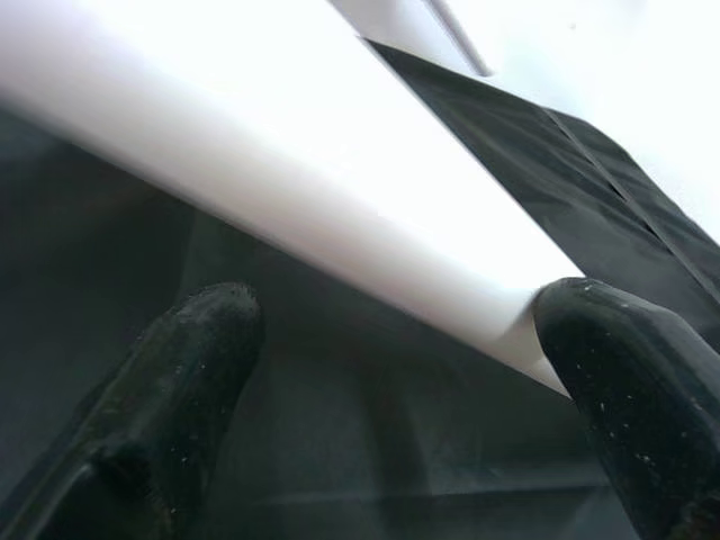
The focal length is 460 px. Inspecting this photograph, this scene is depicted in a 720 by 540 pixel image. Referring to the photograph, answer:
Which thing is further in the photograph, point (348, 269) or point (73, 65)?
point (348, 269)

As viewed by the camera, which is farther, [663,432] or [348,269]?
[348,269]

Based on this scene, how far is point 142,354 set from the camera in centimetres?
6.7

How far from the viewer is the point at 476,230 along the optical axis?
9.2 centimetres

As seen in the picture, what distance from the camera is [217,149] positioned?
0.069 m

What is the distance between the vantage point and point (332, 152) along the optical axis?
7.3 cm

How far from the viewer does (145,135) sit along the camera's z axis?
0.066 metres

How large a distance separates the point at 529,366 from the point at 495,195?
4.3 centimetres

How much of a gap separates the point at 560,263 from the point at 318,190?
0.215 ft

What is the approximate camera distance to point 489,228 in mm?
94

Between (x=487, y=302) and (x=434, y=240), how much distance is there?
0.067 ft

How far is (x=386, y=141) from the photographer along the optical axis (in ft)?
0.261

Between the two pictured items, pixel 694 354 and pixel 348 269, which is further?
pixel 348 269

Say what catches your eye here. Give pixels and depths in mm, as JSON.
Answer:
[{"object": "leg", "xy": [336, 191], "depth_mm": 76}]

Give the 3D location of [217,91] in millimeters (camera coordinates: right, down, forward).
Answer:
(-21, -25, 65)

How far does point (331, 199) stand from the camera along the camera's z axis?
0.252ft

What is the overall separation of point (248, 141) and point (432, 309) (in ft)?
0.167

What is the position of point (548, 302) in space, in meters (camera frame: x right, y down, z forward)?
(0.038, 0.007, 0.093)
